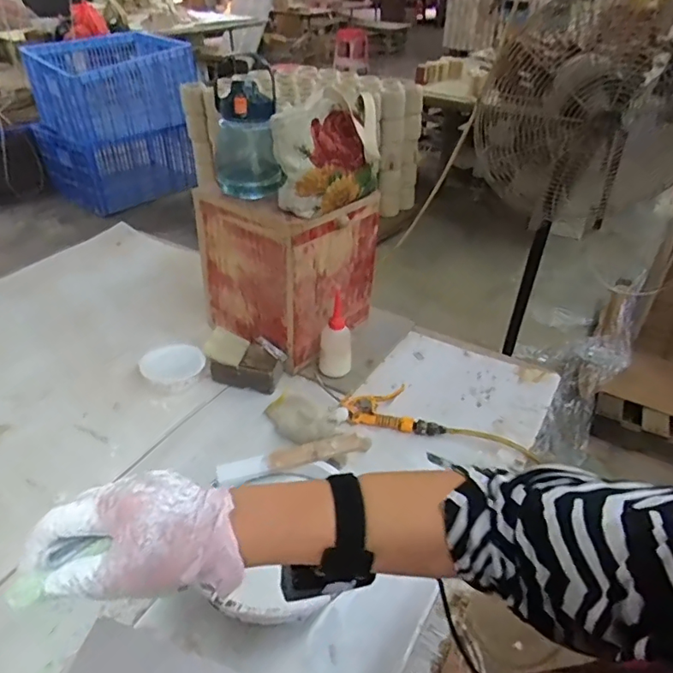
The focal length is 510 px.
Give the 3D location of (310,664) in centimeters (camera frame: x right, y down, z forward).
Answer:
(-2.9, 36.7, 57.7)

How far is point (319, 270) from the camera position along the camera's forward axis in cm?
95.5

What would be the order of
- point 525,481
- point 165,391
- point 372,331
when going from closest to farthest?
point 525,481 → point 165,391 → point 372,331

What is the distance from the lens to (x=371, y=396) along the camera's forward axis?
0.93m

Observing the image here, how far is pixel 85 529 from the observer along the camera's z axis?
1.037ft

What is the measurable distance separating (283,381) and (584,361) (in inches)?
52.54

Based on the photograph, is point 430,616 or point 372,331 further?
point 372,331

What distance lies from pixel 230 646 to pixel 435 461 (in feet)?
1.33

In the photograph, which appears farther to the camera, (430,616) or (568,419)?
(568,419)

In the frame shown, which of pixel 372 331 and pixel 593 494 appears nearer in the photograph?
pixel 593 494

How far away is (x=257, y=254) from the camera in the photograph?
0.91 meters

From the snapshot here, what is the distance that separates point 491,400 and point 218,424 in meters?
0.50

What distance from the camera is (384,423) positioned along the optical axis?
34.90 inches

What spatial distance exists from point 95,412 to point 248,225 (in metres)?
0.41

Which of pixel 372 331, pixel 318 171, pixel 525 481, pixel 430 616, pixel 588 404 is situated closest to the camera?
pixel 525 481

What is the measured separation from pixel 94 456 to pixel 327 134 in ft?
2.06

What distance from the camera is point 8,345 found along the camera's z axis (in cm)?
106.7

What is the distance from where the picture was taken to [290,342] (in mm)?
958

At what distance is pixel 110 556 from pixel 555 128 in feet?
4.08

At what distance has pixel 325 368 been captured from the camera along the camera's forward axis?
99.4 cm

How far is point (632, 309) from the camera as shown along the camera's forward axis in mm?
2084

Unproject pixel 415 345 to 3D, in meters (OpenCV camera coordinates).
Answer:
(0.166, 0.019, 1.080)

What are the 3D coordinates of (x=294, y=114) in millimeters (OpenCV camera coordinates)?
(-63, -330, 765)
